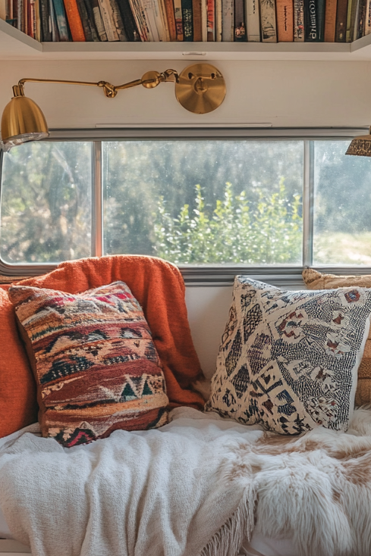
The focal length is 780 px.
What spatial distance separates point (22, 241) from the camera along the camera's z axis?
10.8 ft

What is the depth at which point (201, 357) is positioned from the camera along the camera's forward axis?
127 inches

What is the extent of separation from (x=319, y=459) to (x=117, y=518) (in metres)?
0.65

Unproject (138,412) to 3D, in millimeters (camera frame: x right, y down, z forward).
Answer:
(-162, 464, 2692)

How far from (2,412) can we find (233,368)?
829 millimetres

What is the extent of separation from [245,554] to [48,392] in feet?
2.79

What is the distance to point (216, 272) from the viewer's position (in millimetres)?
3264

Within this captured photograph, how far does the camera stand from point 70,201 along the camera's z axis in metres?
3.27

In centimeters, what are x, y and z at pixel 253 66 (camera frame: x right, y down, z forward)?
(28, -86, 319)

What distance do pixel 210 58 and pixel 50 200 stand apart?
872mm

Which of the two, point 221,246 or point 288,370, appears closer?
point 288,370

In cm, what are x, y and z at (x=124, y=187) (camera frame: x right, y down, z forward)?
(-25, -38, 327)

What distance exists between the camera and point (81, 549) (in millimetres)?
2209

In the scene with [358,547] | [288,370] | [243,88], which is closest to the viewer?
[358,547]

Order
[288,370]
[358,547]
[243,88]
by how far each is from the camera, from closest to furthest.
[358,547] → [288,370] → [243,88]

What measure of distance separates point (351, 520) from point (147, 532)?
0.58 meters

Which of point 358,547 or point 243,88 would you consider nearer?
point 358,547

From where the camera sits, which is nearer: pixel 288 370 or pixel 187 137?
pixel 288 370

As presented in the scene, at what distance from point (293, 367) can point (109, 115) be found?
130 centimetres

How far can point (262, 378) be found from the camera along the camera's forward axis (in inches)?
108

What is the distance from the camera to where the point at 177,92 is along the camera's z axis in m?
3.19

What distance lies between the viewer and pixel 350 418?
268 centimetres

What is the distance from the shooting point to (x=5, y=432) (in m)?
2.62
